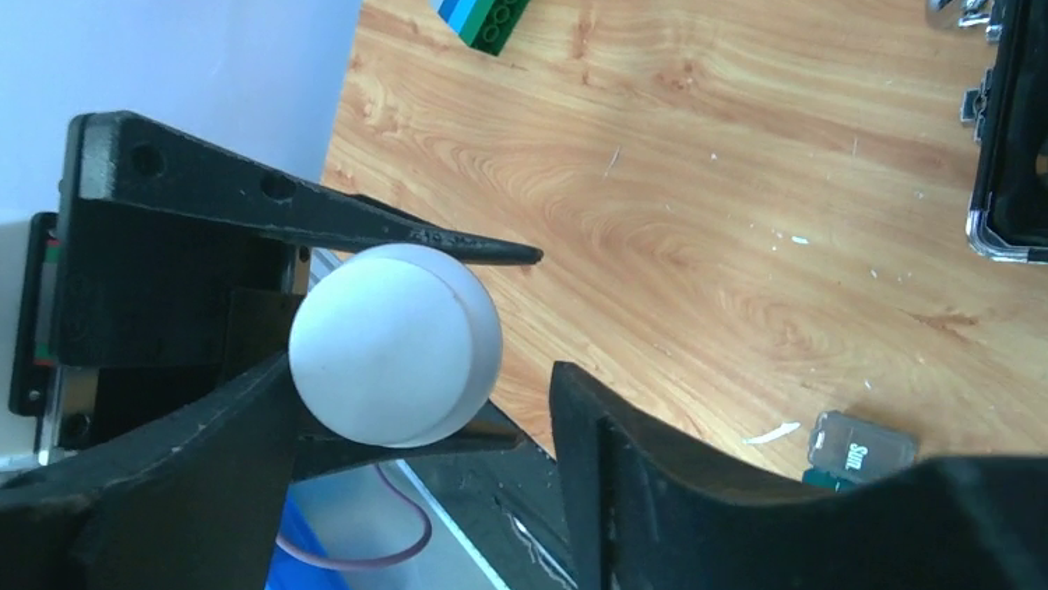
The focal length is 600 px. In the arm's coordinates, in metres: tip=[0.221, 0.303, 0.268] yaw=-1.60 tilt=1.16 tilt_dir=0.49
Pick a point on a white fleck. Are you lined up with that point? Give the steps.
White fleck: pixel (787, 427)
Spot straight below the gripper: (803, 340)
Offset right in the image ≈ -0.010 m
Offset up in the image ≈ -0.047 m
Image right, in the arm's axes = (cos(yaw), sin(yaw)) = (cos(-1.60), sin(-1.60)) = (-0.029, -1.000)
Image up, in the arm's axes = (-sin(yaw), cos(yaw)) = (1.000, -0.029)
Move = offset right × image right + offset up × image up = -0.010 × (-0.029, -1.000) + (-0.047) × (1.000, -0.029) = (-0.047, 0.011) m
Target = tip + move = (0.221, 0.303) + (-0.047, 0.011) = (0.174, 0.314) m
Distance to move = √((-0.047)² + 0.011²) = 0.048 m
Lined up (within 0.02 m)? 0.048 ≥ 0.02, so no
